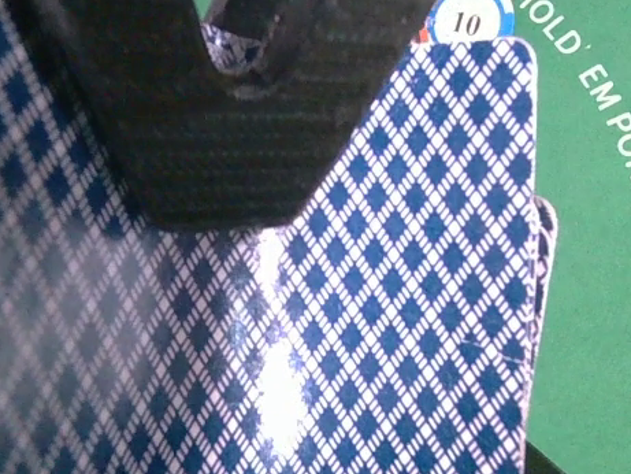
Prompt: In terms of distance from the camera, does point (251, 45) exceed point (630, 326)?
Response: no

Prompt: Depth estimate for point (617, 439), please. Answer in mm.
Response: 235 mm

Prompt: Measured from the camera, is point (576, 276) farther than point (325, 140)?
Response: yes

Prompt: i need the depth for point (503, 254)
Answer in mm.
Response: 57 mm

Prompt: How far does point (230, 15) lie from the point of view of this shot, in mm?
Response: 68 mm

Prompt: How much distance lies between point (576, 276) and point (230, 15), point to point, in mm?
Response: 215 mm

